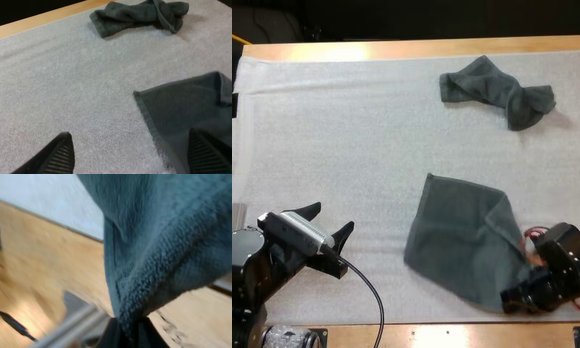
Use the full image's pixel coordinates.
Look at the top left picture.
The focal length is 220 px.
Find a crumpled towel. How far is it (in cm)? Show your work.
Location: (139, 16)
Endpoints: (91, 21), (184, 15)
Apparent size = √((184 - 91)² + (21 - 15)²) = 93 px
Real size ≈ 26.1 cm
Depth = focal length × real size / apparent size = 220 × 26.1 / 93 = 61.7 cm
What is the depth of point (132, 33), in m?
0.585
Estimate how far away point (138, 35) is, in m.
0.580
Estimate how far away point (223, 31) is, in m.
0.601
